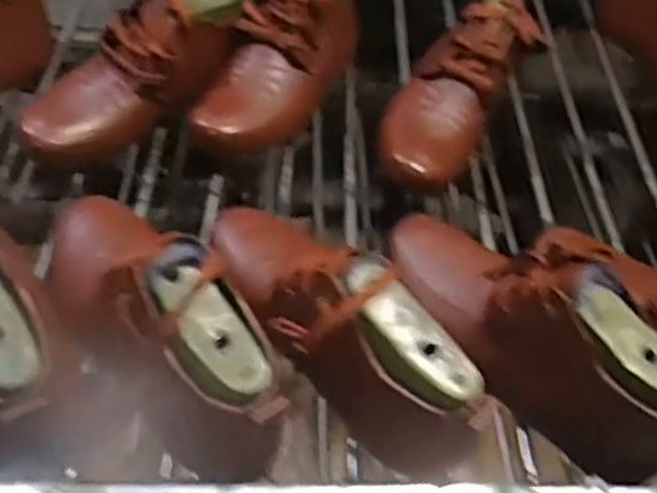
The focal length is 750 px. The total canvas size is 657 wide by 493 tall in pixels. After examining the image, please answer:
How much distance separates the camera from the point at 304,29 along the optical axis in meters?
0.753

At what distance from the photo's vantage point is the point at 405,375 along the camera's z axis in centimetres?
47.0

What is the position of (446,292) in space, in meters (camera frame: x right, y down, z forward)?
(0.095, 0.037, 0.599)

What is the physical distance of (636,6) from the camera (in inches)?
35.75

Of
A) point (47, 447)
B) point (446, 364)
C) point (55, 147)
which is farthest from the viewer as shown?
point (55, 147)

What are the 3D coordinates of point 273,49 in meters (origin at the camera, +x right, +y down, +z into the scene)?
(-0.056, -0.202, 0.771)

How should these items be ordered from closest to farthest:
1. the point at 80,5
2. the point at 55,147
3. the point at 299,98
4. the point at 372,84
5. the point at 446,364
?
the point at 446,364, the point at 55,147, the point at 299,98, the point at 80,5, the point at 372,84

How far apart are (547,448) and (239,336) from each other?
0.814 feet

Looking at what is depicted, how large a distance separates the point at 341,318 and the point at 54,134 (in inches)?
14.58

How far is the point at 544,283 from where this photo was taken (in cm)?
49.8

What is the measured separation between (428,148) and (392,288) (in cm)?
25.3

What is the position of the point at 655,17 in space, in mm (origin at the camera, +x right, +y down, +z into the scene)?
(394, -276, 883)

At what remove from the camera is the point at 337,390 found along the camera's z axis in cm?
53.0

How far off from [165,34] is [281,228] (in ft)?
0.775

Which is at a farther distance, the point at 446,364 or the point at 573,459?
the point at 573,459

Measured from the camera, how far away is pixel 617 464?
1.721 ft

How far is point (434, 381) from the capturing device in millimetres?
463

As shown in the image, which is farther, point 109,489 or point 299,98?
point 299,98

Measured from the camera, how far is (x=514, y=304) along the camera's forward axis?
519 millimetres

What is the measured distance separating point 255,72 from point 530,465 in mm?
465

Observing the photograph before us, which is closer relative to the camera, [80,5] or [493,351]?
[493,351]

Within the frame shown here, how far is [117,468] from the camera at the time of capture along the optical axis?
0.536 m

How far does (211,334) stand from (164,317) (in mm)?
32
